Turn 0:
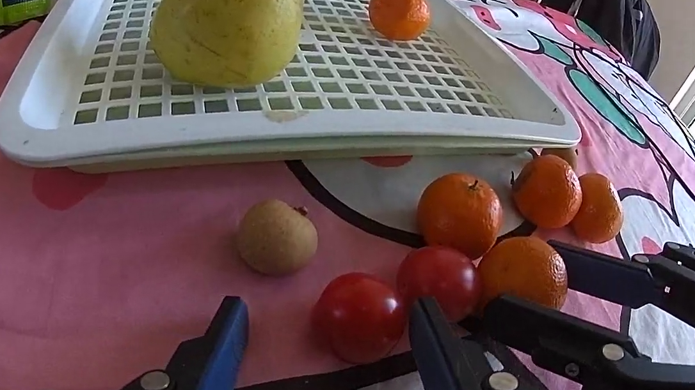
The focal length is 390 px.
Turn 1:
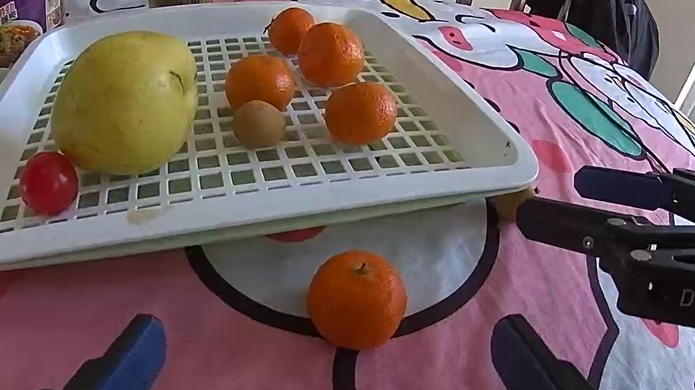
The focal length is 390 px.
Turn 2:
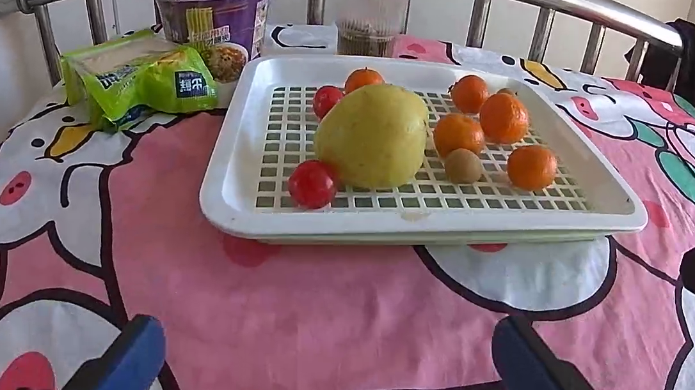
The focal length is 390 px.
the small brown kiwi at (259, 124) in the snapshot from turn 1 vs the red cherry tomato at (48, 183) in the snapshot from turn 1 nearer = The red cherry tomato
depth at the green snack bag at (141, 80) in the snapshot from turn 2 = 0.306 meters
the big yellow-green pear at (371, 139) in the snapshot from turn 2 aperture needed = 0.068 meters
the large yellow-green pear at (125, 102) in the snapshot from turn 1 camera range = 0.138 meters
